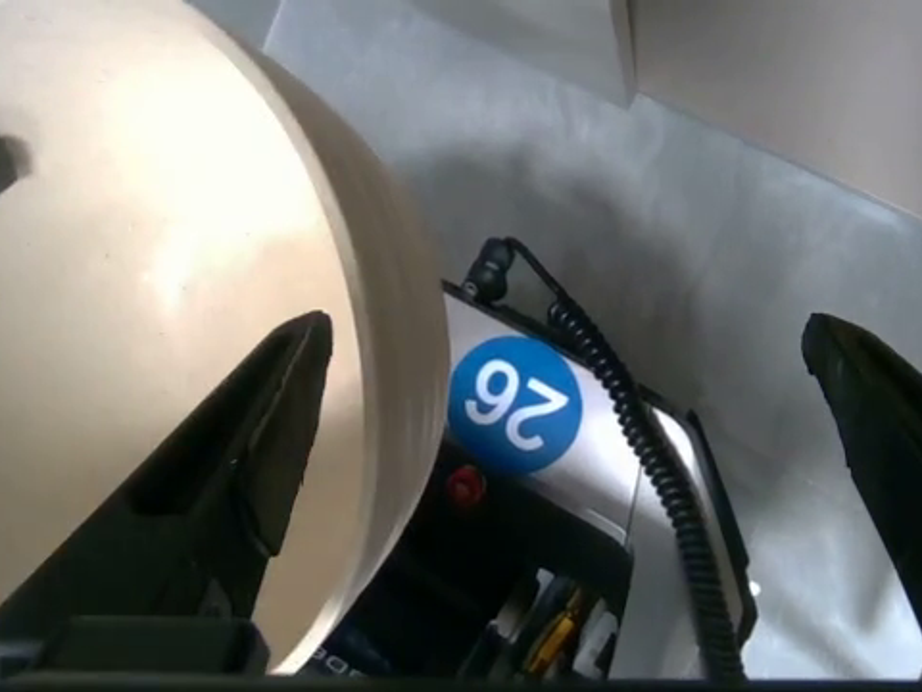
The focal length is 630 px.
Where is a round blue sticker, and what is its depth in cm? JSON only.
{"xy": [513, 404], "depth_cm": 45.0}
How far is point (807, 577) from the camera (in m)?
0.66
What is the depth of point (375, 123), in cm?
70.4
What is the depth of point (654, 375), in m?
0.68
